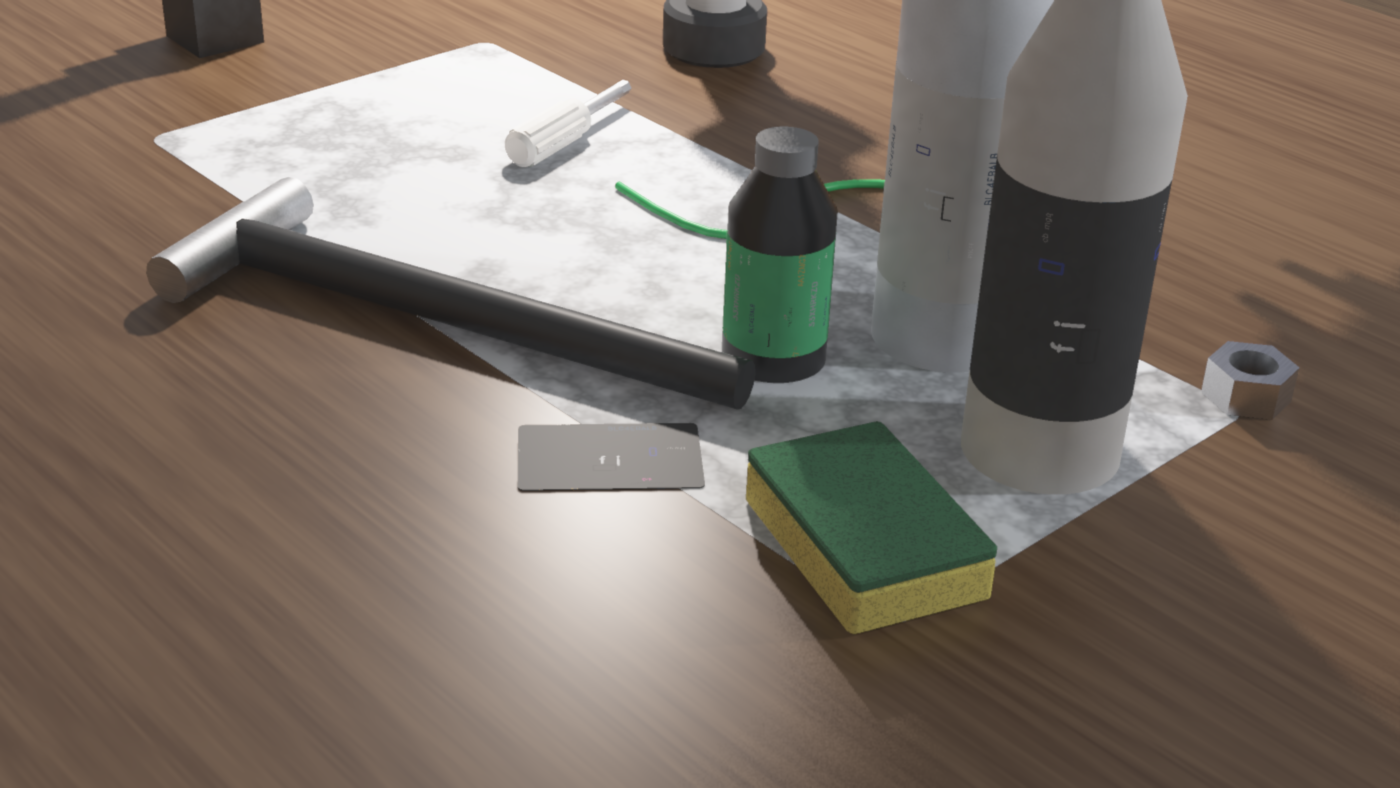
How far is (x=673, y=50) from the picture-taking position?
129.7cm

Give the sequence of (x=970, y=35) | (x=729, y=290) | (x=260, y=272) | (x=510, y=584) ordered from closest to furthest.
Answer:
1. (x=510, y=584)
2. (x=970, y=35)
3. (x=729, y=290)
4. (x=260, y=272)

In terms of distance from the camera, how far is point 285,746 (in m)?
0.716

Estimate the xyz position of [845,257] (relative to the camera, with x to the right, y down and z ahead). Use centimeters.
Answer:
(8.2, -7.7, 106.5)

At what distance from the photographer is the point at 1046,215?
2.638ft

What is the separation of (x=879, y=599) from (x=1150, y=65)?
0.245m

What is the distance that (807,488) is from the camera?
0.822 meters

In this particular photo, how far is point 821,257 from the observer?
91.9 centimetres

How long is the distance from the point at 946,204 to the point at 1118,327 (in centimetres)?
12.2

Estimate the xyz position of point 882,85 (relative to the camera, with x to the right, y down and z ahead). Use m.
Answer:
(0.123, -0.208, 1.277)

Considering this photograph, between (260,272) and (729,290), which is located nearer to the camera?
(729,290)

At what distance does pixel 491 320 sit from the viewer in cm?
95.9

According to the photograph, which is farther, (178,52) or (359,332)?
(178,52)

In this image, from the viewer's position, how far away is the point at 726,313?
0.948 metres

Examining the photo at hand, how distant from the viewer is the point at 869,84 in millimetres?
1278

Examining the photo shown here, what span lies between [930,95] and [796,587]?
0.247 metres

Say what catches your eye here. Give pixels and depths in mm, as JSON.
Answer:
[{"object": "nut", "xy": [1250, 380], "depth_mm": 927}, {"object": "screwdriver", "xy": [557, 127], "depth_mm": 1155}]

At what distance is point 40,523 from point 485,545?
7.70 inches
